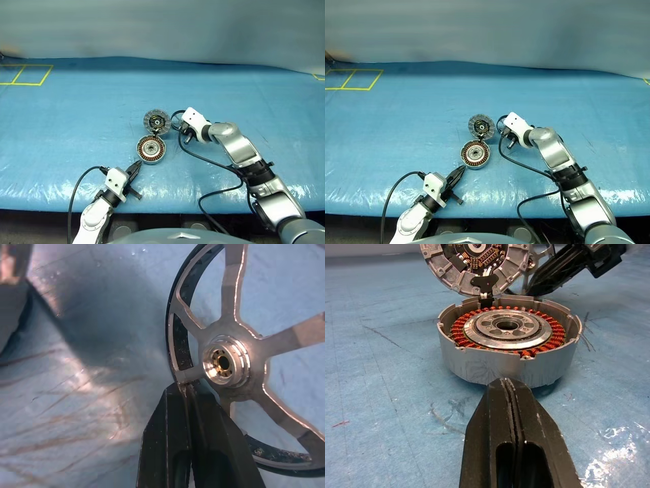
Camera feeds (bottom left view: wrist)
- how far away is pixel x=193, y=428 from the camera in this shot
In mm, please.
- Estimated at 69 mm.
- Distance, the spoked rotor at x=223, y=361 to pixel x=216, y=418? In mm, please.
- They're about 22 mm apart.
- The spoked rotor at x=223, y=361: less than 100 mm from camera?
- Yep.
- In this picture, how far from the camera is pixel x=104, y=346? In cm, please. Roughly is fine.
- 11 cm or so.
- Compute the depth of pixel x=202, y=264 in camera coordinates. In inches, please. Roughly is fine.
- 3 in from the camera.
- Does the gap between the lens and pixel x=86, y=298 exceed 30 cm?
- Nope.
